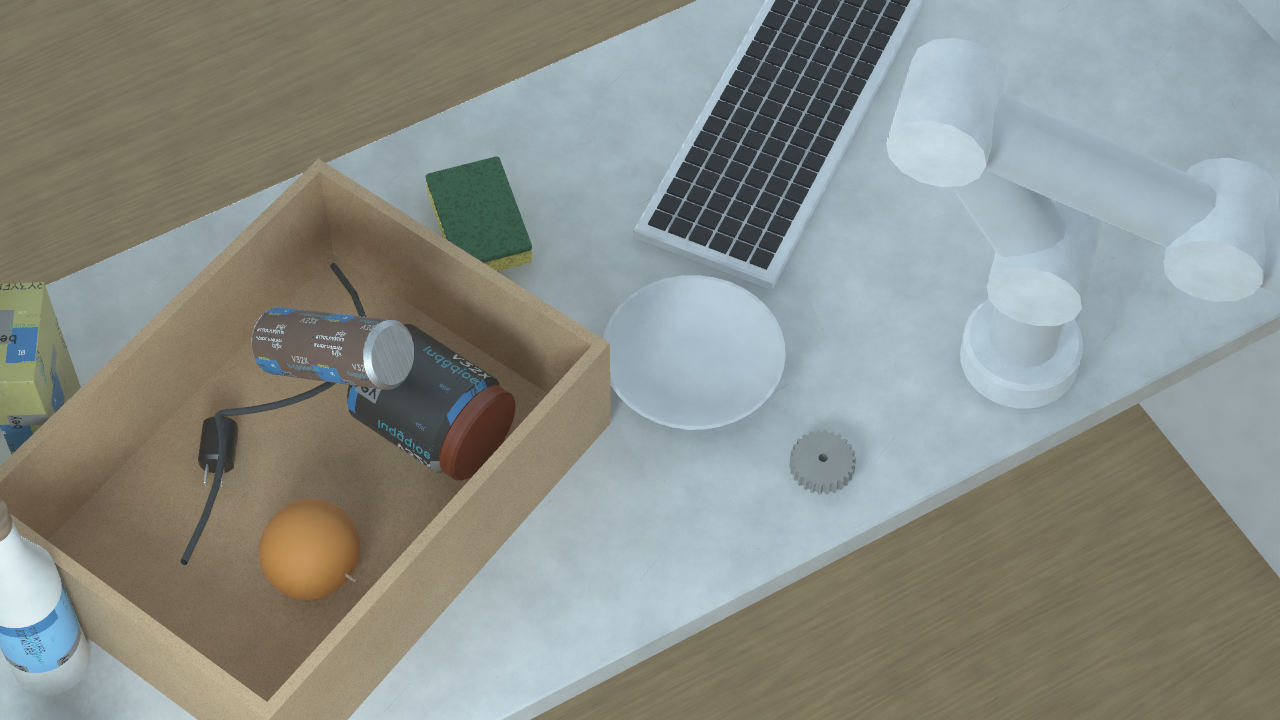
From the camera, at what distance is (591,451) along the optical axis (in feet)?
6.546

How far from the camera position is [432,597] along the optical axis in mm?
1879

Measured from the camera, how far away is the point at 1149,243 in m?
2.111

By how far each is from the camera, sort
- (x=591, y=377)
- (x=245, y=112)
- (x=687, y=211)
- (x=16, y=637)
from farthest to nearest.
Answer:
(x=245, y=112), (x=687, y=211), (x=591, y=377), (x=16, y=637)

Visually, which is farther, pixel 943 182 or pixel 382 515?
pixel 382 515

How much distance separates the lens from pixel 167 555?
1.938 meters

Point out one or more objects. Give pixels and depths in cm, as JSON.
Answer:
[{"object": "charger", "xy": [211, 446], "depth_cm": 196.1}, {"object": "box", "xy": [31, 362], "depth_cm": 184.2}]

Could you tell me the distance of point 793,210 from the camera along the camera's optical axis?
210.7cm

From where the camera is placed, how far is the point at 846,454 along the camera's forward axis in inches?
77.91

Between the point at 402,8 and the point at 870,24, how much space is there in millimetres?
1028

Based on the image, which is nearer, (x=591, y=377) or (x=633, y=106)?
(x=591, y=377)

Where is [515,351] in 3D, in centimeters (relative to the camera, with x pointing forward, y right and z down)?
(200.4, -10.2, -0.7)

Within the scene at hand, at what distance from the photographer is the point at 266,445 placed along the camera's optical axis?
1.993m

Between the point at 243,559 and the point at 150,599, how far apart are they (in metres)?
0.078

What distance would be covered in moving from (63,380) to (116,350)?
109 millimetres

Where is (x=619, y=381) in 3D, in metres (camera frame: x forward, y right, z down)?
(2.005, -0.017, 0.018)

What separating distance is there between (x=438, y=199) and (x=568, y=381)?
0.288 m

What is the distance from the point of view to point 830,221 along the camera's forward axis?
6.962 feet
